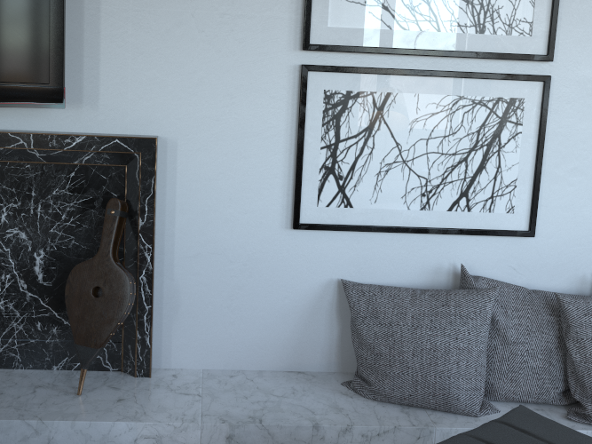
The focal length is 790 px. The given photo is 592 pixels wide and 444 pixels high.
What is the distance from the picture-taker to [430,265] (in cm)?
261

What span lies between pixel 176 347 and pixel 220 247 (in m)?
0.37

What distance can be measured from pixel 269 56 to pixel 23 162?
0.82m

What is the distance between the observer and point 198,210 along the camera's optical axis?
2492 millimetres

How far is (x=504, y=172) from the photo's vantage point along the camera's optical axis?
2556 mm

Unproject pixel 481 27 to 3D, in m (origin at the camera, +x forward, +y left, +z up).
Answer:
(2.45, -0.58, 0.60)

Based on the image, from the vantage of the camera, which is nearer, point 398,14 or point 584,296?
point 398,14

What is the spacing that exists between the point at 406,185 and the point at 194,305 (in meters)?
0.78

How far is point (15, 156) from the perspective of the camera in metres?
2.35

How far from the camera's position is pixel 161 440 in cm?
223

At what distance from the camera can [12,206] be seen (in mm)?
2393

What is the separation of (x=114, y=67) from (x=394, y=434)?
1367mm

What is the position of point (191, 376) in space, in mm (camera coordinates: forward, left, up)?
(2546, 338, -494)

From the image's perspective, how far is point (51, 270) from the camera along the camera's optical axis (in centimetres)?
245

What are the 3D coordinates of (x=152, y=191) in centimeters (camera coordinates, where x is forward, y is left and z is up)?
(239, 44, 9)

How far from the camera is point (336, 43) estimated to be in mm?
2410

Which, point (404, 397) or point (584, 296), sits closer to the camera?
point (404, 397)

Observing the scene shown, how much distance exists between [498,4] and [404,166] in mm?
575

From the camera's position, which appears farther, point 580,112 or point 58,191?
point 580,112

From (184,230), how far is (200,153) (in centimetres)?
25

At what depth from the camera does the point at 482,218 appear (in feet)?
8.47
